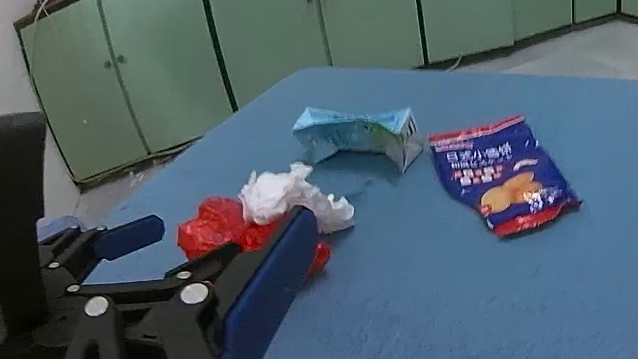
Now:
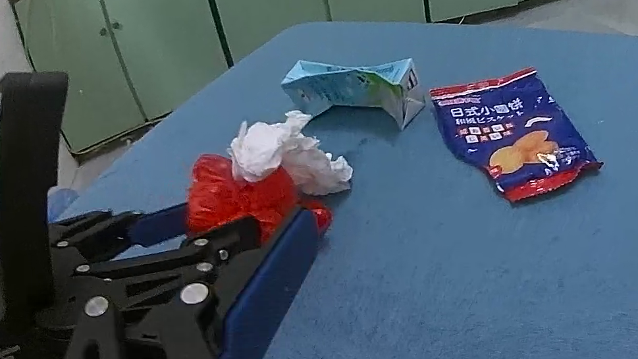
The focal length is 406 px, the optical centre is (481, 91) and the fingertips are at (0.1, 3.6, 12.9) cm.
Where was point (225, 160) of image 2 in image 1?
[233, 202]
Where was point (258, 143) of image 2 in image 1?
[266, 190]
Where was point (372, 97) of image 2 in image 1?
[376, 143]
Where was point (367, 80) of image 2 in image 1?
[370, 127]
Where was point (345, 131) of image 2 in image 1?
[351, 173]
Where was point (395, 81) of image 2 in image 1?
[396, 130]
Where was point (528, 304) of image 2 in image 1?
[514, 324]
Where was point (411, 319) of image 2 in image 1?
[413, 338]
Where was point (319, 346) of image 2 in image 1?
out of view
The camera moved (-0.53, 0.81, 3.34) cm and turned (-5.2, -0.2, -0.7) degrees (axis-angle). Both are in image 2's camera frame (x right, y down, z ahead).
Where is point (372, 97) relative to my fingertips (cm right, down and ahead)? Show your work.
Same point in image 1: (376, 143)
Lens distortion: small
With the camera's turn undone = (376, 143) rotated by (5.2, 0.2, 0.7) degrees = (378, 105)
Parallax in y = 105 - 97 = 8 px, too small to triangulate
Estimated depth ≈ 33.0 cm
Right of the camera ≈ -9.0 cm
Down from the camera ≈ 0.6 cm
Offset = (right, down, depth) - fingertips = (-9.0, 0.6, 33.0) - (0.1, 3.6, 12.9) = (-9.1, -3.0, 20.1) cm
Between the fingers? no
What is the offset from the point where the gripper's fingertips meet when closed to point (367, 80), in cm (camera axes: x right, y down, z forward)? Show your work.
Same point in image 1: (370, 127)
Lens distortion: small
With the camera's turn undone = (370, 127) rotated by (5.2, 0.2, 0.7) degrees = (372, 89)
Parallax in y = 89 - 80 = 9 px, too small to triangulate
Estimated depth ≈ 31.4 cm
Right of the camera ≈ -9.1 cm
Down from the camera ≈ -0.9 cm
Offset = (right, down, depth) - fingertips = (-9.1, -0.9, 31.4) - (0.1, 3.6, 12.9) = (-9.2, -4.5, 18.5) cm
Between the fingers? no
